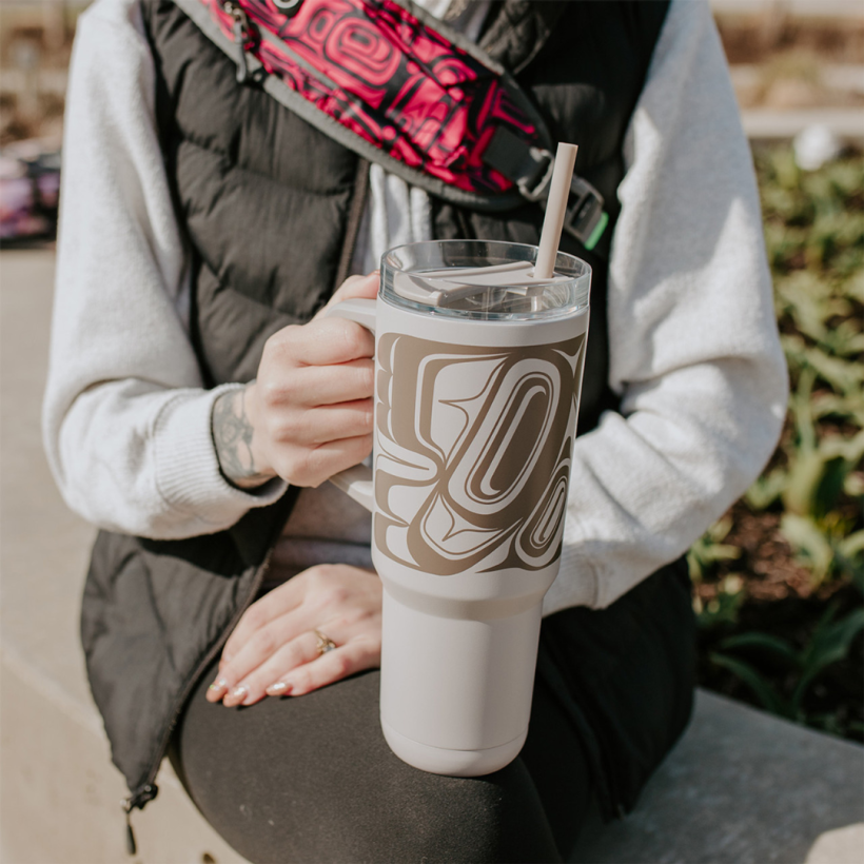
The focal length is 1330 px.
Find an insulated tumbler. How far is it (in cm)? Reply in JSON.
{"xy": [468, 485], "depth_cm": 60.2}
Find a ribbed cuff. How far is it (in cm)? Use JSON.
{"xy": [200, 464], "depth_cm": 79.6}
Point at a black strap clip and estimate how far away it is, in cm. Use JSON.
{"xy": [538, 180], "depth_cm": 81.4}
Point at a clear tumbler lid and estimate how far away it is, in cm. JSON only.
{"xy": [483, 280], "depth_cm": 61.0}
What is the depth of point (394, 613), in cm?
66.1
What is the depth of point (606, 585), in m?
0.831
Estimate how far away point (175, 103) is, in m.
0.846
